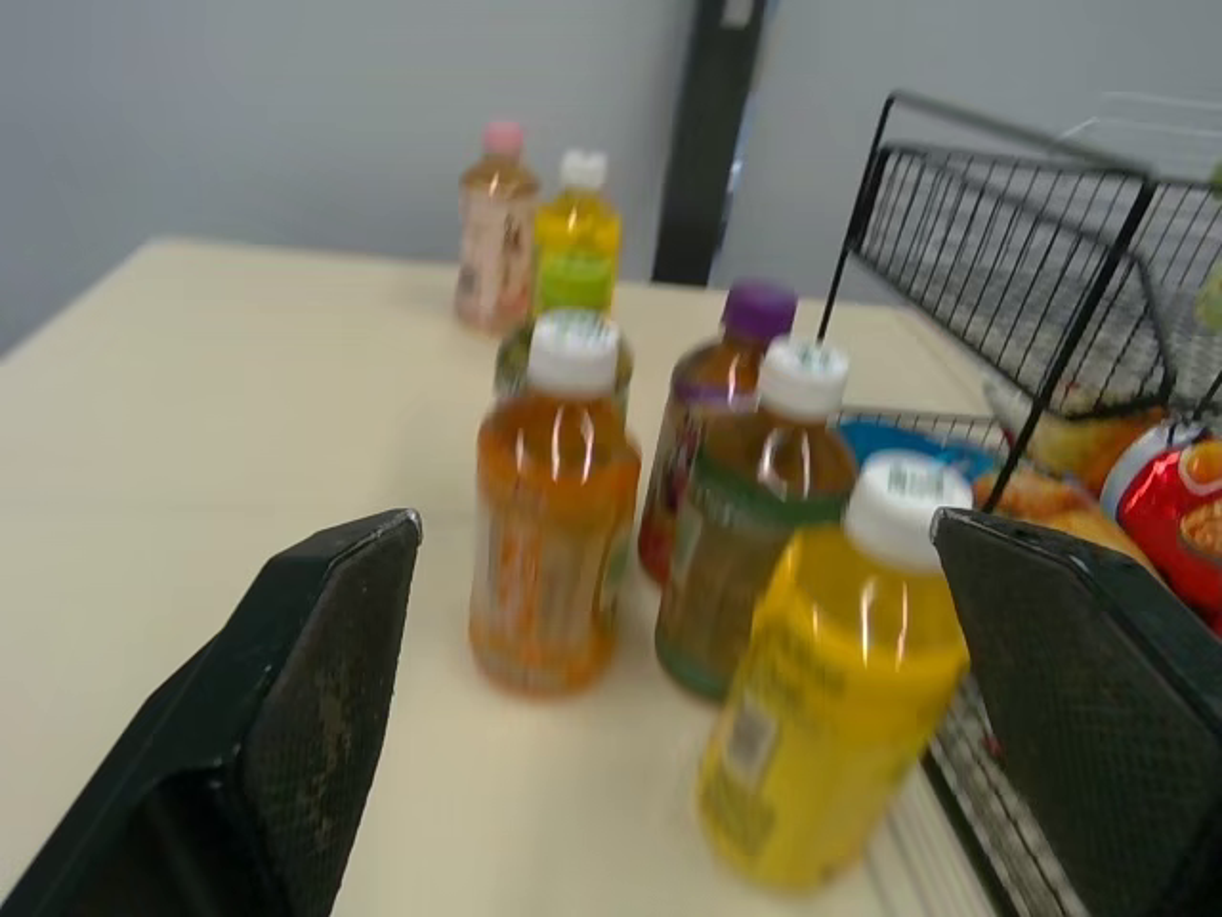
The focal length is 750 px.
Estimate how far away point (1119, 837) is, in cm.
6.6
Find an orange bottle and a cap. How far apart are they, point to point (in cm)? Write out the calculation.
Orange bottle: pixel (558, 453), depth ≈ 26.0 cm
Cap: pixel (902, 488), depth ≈ 20.1 cm
Difference in the image plane ≈ 9.7 cm
Depth difference = 26.0 - 20.1 = 5.9 cm
Straight-line distance = sqrt(difference in the image plane^2 + depth difference^2) = sqrt(9.7^2 + 5.9^2) = 11.4 cm
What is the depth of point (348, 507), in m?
0.40
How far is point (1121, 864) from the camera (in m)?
0.07
